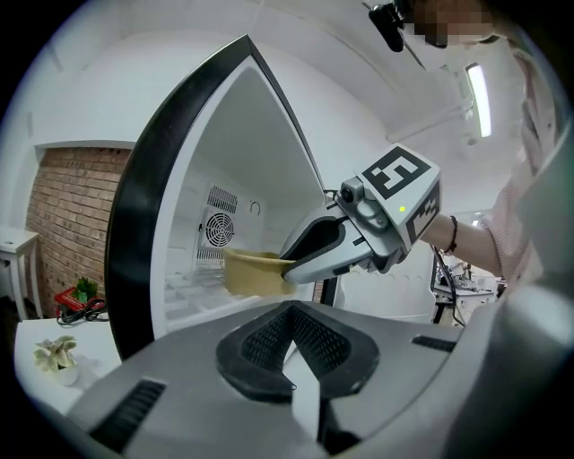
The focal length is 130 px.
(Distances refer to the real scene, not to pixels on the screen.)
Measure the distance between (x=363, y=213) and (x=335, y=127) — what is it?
1.30 m

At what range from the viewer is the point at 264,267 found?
0.15 m

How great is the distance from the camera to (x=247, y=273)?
0.15 metres

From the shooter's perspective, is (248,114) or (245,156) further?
(245,156)

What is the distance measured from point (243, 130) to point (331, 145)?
3.404ft

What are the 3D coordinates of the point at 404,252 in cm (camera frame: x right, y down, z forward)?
(12.3, 2.4, 11.7)

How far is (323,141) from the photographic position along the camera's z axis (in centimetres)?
92.1

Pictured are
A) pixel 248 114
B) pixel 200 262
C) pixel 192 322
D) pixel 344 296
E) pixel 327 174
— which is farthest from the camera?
pixel 327 174

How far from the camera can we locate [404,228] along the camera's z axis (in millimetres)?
92

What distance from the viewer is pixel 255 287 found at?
0.15m

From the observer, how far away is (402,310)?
297mm

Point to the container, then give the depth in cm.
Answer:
[247,272], 14.6 cm

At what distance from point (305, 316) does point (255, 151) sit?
25.4 centimetres

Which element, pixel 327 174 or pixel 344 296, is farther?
pixel 327 174

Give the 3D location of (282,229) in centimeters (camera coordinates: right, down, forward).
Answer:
(-1.6, -0.1, 43.2)

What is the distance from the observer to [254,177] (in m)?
0.32

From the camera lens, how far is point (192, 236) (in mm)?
248

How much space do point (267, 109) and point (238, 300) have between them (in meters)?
0.23
